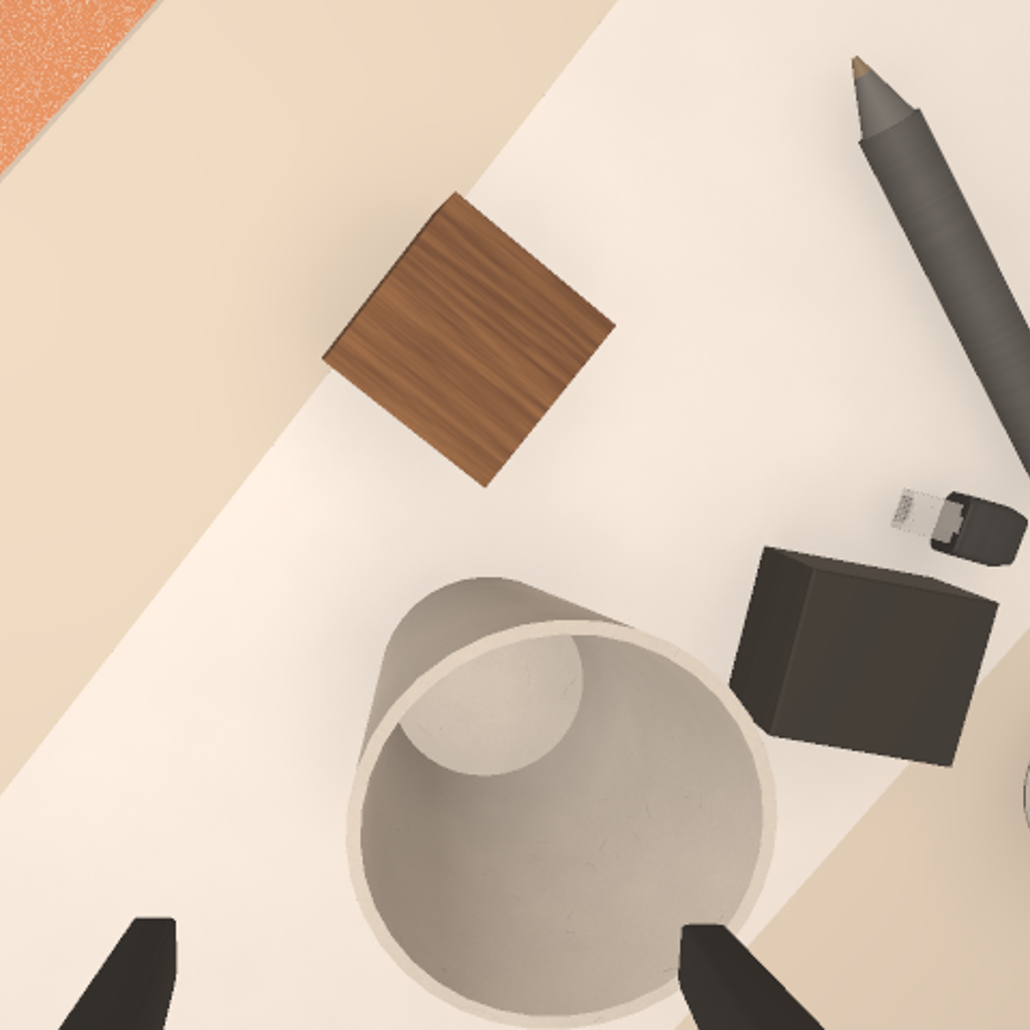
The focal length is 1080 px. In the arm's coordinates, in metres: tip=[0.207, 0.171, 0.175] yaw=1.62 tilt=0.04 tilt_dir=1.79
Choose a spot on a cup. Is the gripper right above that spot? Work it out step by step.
Cup: at (550, 807)
Where the gripper would land: (358, 587)
Offset right in the image ≈ 0.052 m
Offset up in the image ≈ -0.056 m
Image right, in the arm's axes = (cos(yaw), sin(yaw)) = (cos(1.62), sin(1.62)) = (-0.049, 0.999)
Image up, in the arm's axes = (-sin(yaw), cos(yaw)) = (-0.999, -0.049)
Move = offset right × image right + offset up × image up = 0.052 × (-0.049, 0.999) + (-0.056) × (-0.999, -0.049) = (0.053, 0.055) m
Target = tip + move = (0.207, 0.171) + (0.053, 0.055) = (0.260, 0.226) m
Distance to move = √(0.053² + 0.055²) = 0.076 m
Lined up (within 0.02 m)? 0.076 ≥ 0.02, so no
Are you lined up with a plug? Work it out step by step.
Plug: at (964, 526)
Where the gripper would land: (358, 587)
Offset right in the image ≈ 0.171 m
Offset up in the image ≈ 0.022 m
Image right, in the arm's axes = (cos(yaw), sin(yaw)) = (cos(1.62), sin(1.62)) = (-0.049, 0.999)
Image up, in the arm's axes = (-sin(yaw), cos(yaw)) = (-0.999, -0.049)
Move = offset right × image right + offset up × image up = 0.171 × (-0.049, 0.999) + 0.022 × (-0.999, -0.049) = (-0.030, 0.170) m
Target = tip + move = (0.207, 0.171) + (-0.030, 0.170) = (0.177, 0.341) m
Distance to move = √((-0.030)² + 0.170²) = 0.173 m
Lined up (within 0.02 m)? 0.173 ≥ 0.02, so no
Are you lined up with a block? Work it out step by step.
Block: at (468, 340)
Where the gripper would land: (358, 587)
Offset right in the image ≈ 0.023 m
Offset up in the image ≈ 0.072 m
Image right, in the arm's axes = (cos(yaw), sin(yaw)) = (cos(1.62), sin(1.62)) = (-0.049, 0.999)
Image up, in the arm's axes = (-sin(yaw), cos(yaw)) = (-0.999, -0.049)
Move = offset right × image right + offset up × image up = 0.023 × (-0.049, 0.999) + 0.072 × (-0.999, -0.049) = (-0.073, 0.019) m
Target = tip + move = (0.207, 0.171) + (-0.073, 0.019) = (0.134, 0.190) m
Distance to move = √((-0.073)² + 0.019²) = 0.075 m
Lined up (within 0.02 m)? 0.075 ≥ 0.02, so no
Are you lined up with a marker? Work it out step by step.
Marker: at (955, 262)
Where the gripper would land: (358, 587)
Offset right in the image ≈ 0.160 m
Offset up in the image ≈ 0.094 m
Image right, in the arm's axes = (cos(yaw), sin(yaw)) = (cos(1.62), sin(1.62)) = (-0.049, 0.999)
Image up, in the arm's axes = (-sin(yaw), cos(yaw)) = (-0.999, -0.049)
Move = offset right × image right + offset up × image up = 0.160 × (-0.049, 0.999) + 0.094 × (-0.999, -0.049) = (-0.102, 0.155) m
Target = tip + move = (0.207, 0.171) + (-0.102, 0.155) = (0.105, 0.326) m
Distance to move = √((-0.102)² + 0.155²) = 0.186 m
Lined up (within 0.02 m)? 0.186 ≥ 0.02, so no
